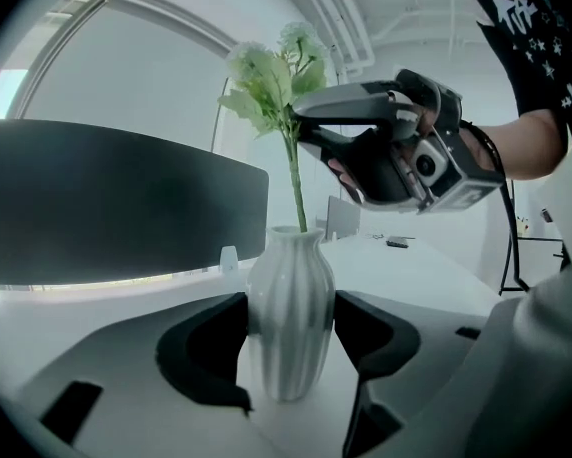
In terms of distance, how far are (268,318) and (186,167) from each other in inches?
11.04

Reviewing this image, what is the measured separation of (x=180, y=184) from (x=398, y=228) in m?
1.643

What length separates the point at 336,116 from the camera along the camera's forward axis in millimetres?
96

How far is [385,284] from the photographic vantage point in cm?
27.7

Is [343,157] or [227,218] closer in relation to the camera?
[343,157]

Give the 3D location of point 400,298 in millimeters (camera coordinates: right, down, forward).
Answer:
(201, 126, 217)

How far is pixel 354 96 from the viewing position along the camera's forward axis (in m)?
0.082

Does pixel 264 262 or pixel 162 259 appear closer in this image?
pixel 264 262

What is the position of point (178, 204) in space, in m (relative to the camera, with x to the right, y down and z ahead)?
(-0.188, -0.041, 0.230)

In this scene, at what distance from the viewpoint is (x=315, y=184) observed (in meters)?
0.859

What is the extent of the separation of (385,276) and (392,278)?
18mm

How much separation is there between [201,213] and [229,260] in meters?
0.118

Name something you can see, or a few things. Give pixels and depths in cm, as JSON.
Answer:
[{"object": "ribbed vase", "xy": [289, 316], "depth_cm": 6.6}]

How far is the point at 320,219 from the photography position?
95.4 cm

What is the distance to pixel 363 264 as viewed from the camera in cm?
41.9

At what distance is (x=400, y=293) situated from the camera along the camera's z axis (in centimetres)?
23.4

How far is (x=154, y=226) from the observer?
20.3cm

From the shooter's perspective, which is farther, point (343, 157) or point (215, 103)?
point (215, 103)
